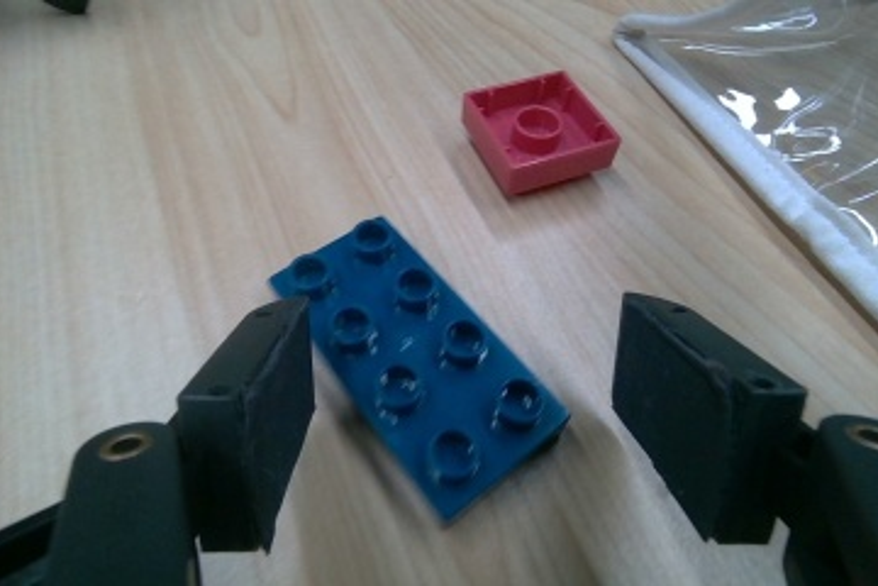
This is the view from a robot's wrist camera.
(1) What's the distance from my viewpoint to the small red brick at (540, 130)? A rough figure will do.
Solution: About 6in.
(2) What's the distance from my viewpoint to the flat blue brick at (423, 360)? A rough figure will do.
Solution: About 4in.
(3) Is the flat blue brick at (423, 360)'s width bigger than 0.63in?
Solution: Yes.
